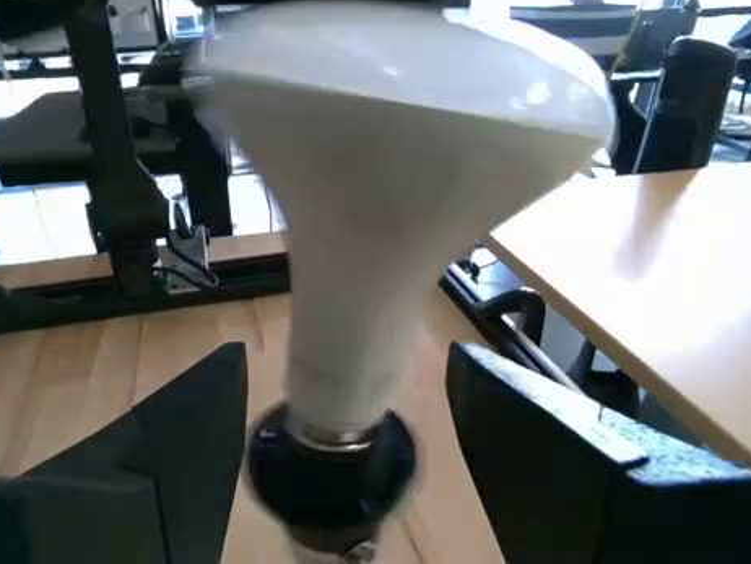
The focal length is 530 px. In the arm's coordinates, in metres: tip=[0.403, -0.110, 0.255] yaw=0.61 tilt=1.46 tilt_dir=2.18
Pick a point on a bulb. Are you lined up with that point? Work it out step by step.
Bulb: at (413, 119)
Where the gripper would land, going straight down: (350, 486)
Error right in the picture ≈ 0.008 m
Error up in the picture ≈ -0.001 m
Picture right, in the arm's axes = (cos(yaw), sin(yaw)) = (cos(0.61), sin(0.61)) = (0.820, 0.573)
Picture up, in the arm's axes = (-sin(yaw), cos(yaw)) = (-0.573, 0.820)
Move = error right * picture right + error up * picture up = 0.008 * (0.820, 0.573) + (-0.001) * (-0.573, 0.820) = (0.007, 0.004) m
Goal = tip + move = (0.403, -0.110) + (0.007, 0.004) = (0.410, -0.106) m
Length of the move = sqrt(0.007^2 + 0.004^2) = 0.008 m
Lined up (within 0.02 m)? 0.008 < 0.02, so yes
